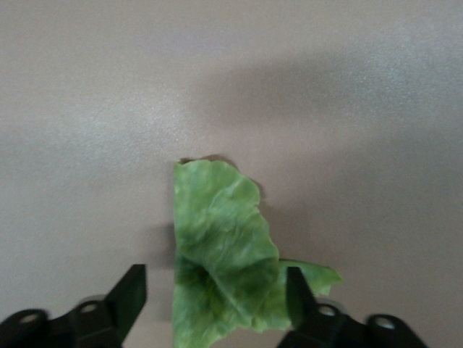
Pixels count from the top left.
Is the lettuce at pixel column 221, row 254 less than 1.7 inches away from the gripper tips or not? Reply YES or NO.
YES
